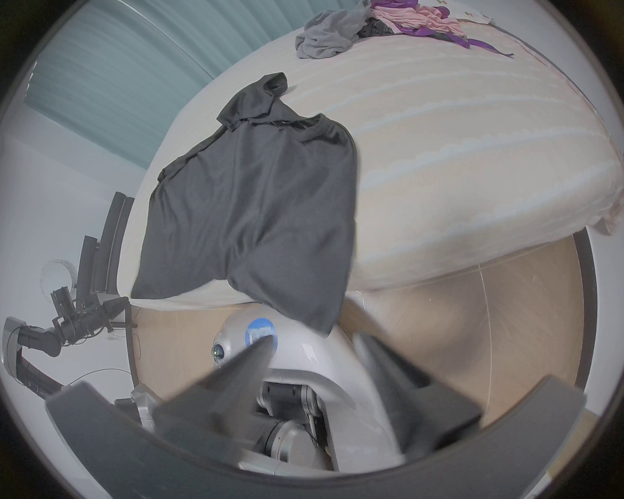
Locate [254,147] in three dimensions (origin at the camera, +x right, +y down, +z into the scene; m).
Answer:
(-0.091, -0.164, 0.237)

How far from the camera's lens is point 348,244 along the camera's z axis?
153mm

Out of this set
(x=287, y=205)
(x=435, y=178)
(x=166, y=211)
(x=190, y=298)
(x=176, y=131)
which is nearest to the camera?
(x=435, y=178)

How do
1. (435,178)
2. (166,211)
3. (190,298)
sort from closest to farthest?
(435,178), (190,298), (166,211)

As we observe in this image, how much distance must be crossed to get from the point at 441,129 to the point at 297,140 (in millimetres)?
179

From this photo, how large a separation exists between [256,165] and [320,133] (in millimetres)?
101

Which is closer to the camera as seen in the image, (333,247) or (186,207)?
(333,247)

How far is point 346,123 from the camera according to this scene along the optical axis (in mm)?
183

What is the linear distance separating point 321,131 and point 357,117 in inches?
2.16

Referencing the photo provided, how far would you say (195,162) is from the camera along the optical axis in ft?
1.088

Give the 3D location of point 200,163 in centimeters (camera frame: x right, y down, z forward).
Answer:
(-25.7, -19.9, 31.7)

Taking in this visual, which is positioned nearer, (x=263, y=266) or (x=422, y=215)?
(x=422, y=215)

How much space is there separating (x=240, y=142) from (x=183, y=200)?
178 millimetres

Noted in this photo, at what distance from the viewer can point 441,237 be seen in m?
0.139

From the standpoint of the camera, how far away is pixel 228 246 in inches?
8.24

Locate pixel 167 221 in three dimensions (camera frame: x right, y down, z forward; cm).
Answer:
(-33.6, -6.5, 31.4)

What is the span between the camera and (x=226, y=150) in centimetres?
27.9

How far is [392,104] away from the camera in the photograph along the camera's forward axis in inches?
6.41

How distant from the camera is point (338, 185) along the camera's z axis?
16.4 cm

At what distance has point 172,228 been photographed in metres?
0.294

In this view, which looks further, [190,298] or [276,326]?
[276,326]

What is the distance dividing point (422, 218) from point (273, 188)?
16.5cm

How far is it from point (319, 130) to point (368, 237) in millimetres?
143
